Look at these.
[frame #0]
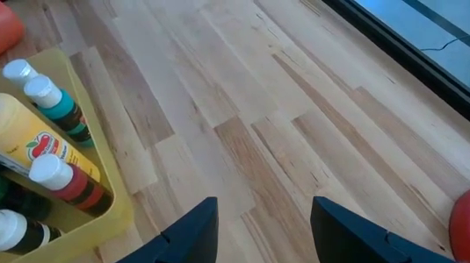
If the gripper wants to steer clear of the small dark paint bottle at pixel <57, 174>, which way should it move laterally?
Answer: Right
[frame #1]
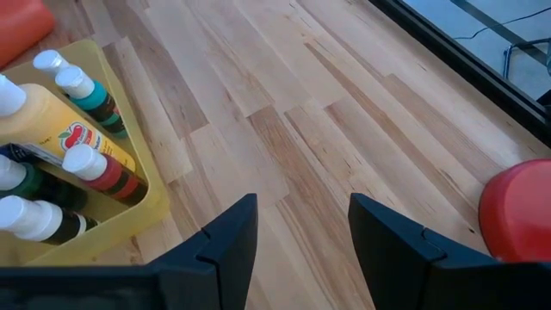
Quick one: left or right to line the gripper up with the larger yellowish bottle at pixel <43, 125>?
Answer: Left
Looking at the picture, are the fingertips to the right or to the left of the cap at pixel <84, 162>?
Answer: Right
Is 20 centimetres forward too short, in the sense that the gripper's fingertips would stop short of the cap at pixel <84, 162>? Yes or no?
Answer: No
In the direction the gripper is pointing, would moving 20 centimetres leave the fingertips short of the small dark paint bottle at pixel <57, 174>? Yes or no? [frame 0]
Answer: No
